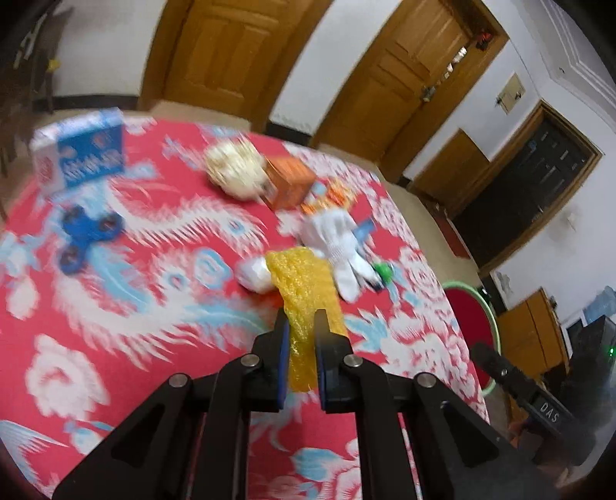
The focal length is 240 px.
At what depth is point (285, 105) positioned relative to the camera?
1.397m

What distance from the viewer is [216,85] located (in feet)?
4.355

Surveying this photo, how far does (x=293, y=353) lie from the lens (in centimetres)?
11.2

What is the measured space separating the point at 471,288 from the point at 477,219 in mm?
2444

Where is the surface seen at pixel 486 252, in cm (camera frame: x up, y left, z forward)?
(3.0, -197.5, 203.0)

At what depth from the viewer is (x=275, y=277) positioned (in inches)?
4.79

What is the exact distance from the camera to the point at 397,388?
67 millimetres

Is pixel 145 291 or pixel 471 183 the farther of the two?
pixel 471 183

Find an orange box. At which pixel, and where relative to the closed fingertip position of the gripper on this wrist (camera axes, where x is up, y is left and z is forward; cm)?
[289,183], offset (10.6, 1.6, 9.6)

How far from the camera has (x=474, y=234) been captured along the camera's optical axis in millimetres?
2202

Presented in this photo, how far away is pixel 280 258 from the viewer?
0.128m

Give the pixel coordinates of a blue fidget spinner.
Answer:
(83, 237)

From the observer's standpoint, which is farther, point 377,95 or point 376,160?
point 376,160

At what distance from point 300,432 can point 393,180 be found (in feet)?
7.581

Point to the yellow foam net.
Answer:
(304, 292)

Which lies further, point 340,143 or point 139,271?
point 340,143

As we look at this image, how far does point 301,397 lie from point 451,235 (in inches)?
100.24

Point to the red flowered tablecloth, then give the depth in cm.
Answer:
[154, 308], 14.1 cm

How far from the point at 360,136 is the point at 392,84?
596 millimetres

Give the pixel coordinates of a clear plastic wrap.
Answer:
(254, 273)

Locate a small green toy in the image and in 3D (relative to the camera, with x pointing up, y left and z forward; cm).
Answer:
(381, 271), at (-1.9, -8.4, 25.1)

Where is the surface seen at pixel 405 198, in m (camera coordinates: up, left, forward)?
(0.528, -0.938, 2.043)

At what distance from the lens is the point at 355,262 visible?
8.83 inches
